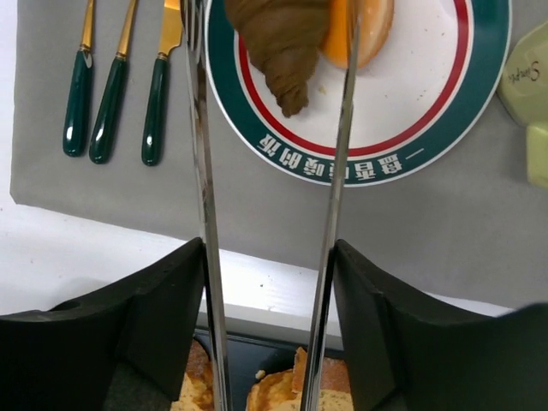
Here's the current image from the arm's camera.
Q1. For this image, determine the depth of point (372,182).
A1. 9.1 inches

Q2. For this image, determine the depth of point (66,211).
A2. 11.1 inches

Q3. For this image, determine the depth of point (252,73).
A3. 9.5 inches

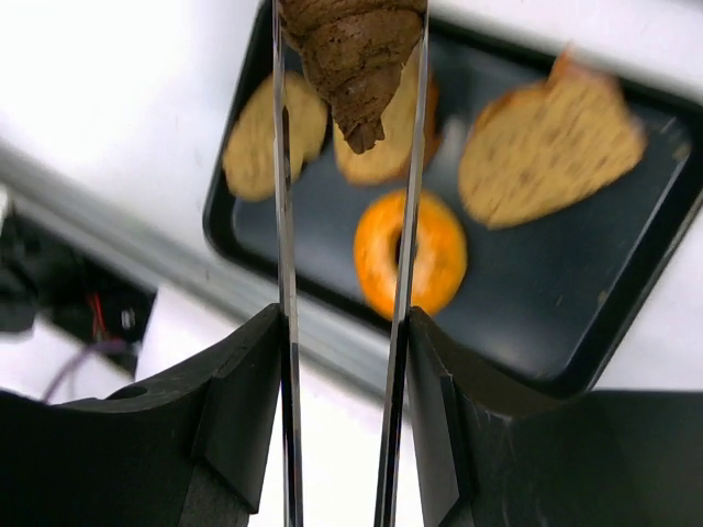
Q4. For this image, determine the depth of point (179,469).
A4. 2.6 inches

Q5. For this image, determine the depth of point (55,71).
A5. 16.3 inches

Q6. For this image, determine the depth of point (665,153).
A6. 11.5 inches

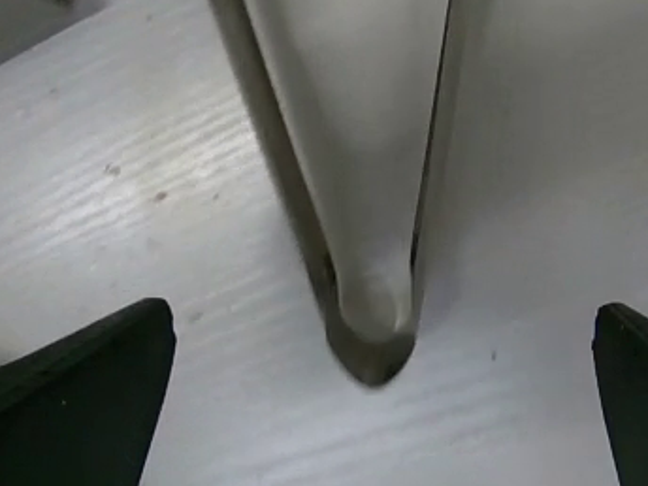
Q7. For this image, determine the depth of point (78,277).
A7. 8.1 inches

Q8. For this image, determine the depth of point (296,187).
A8. 7.3 inches

Q9. For this image, determine the depth of point (532,130).
A9. 6.7 inches

